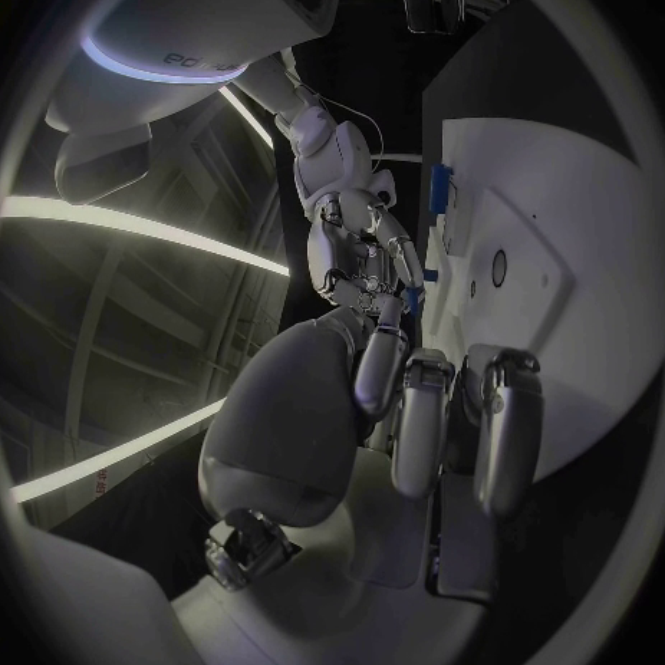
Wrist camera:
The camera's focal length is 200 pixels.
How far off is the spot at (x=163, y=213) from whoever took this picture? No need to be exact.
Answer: 1497 mm
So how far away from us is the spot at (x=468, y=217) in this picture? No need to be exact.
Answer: 148 mm
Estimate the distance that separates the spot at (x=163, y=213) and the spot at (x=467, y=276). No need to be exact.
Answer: 2585 mm
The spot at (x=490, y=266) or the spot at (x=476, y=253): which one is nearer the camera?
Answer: the spot at (x=490, y=266)
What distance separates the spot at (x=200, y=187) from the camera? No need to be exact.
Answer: 1856 mm
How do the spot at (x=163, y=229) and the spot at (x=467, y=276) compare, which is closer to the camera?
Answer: the spot at (x=467, y=276)
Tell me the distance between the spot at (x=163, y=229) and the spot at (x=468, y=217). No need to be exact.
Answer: 1717 mm
